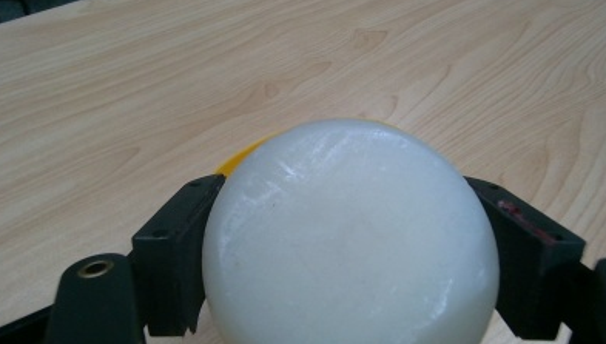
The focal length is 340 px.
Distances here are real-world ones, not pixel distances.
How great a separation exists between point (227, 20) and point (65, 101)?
145 millimetres

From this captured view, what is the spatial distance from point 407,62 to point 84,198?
0.865 feet

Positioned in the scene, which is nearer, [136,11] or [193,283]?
[193,283]

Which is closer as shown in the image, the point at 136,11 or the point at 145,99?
the point at 145,99

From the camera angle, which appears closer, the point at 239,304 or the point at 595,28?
the point at 239,304

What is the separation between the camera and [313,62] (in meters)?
0.279

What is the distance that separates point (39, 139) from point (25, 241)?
0.241 ft

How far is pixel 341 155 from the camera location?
75 millimetres

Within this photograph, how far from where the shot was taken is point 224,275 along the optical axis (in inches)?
2.73

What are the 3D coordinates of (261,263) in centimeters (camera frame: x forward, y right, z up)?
(6.9, -0.9, -1.9)

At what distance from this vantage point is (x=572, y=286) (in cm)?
6.7

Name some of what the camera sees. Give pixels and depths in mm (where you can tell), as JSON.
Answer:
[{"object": "orange bowl", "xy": [236, 158]}, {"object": "white ball", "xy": [353, 242], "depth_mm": 69}]

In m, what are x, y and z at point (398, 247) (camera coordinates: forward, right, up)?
(0.068, 0.020, -0.016)

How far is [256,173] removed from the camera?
0.076m

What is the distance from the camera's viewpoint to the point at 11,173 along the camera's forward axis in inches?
8.50

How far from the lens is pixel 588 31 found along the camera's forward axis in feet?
1.055

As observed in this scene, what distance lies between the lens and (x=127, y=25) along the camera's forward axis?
0.288m
